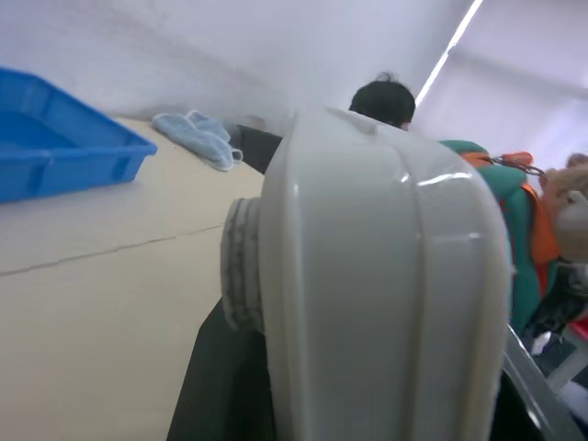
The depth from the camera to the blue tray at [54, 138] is 0.52 metres.
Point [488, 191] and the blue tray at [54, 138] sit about 0.61 metres from each other.
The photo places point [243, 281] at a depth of 0.06 metres.
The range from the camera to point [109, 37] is 0.65 metres.
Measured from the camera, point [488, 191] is 0.06 metres away.
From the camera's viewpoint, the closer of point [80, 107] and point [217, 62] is point [80, 107].
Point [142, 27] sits 0.68 metres from the camera.
